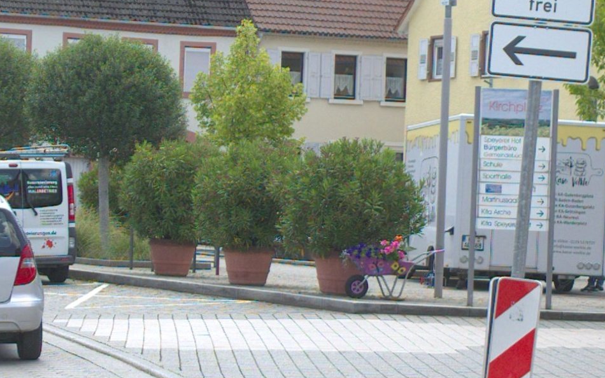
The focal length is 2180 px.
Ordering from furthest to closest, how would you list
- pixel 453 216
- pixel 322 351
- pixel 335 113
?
pixel 335 113, pixel 453 216, pixel 322 351

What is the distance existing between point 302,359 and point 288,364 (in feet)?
1.31

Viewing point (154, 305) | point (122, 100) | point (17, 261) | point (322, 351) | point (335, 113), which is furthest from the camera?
point (335, 113)

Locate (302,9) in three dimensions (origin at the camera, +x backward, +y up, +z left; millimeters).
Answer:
(-74387, 6087, -15)

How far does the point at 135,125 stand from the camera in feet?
133

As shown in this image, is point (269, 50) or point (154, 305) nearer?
point (154, 305)

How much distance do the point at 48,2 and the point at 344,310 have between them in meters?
44.7

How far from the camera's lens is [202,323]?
25715 mm

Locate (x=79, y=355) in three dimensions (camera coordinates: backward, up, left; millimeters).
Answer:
(-21130, -1609, 2170)

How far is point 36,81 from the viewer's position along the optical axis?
47.0m

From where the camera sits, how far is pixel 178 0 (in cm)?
7291

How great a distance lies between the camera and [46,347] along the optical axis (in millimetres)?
20309

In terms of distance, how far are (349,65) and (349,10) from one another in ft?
6.63

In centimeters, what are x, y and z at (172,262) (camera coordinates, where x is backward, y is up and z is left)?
(-3513, -118, 210)

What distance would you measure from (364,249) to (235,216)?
3651 mm

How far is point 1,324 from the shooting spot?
64.9ft

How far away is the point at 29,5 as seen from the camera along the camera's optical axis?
7086cm

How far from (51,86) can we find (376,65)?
113 ft

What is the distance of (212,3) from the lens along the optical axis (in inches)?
2892

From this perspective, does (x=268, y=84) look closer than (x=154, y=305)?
No

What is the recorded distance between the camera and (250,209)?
31.9m

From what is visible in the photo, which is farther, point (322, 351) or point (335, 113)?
point (335, 113)

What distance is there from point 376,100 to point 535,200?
47.1m
